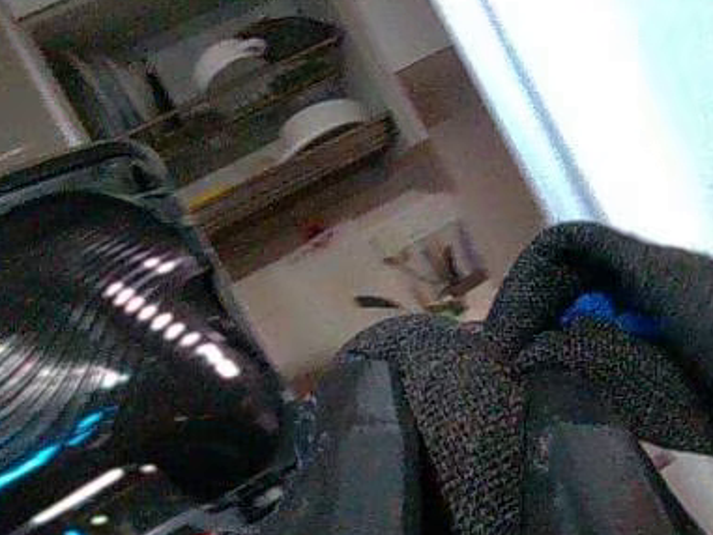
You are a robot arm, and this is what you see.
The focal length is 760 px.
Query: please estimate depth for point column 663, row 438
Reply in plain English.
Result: Looks like 0.09 metres.
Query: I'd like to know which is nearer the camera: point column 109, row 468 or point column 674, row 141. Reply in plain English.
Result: That's point column 674, row 141.
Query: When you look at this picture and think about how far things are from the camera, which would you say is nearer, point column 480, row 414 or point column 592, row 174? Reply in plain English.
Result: Point column 480, row 414 is closer to the camera.
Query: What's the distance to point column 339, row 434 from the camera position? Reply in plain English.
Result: It's roughly 0.07 metres from the lens.
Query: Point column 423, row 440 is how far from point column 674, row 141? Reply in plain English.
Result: 0.23 metres
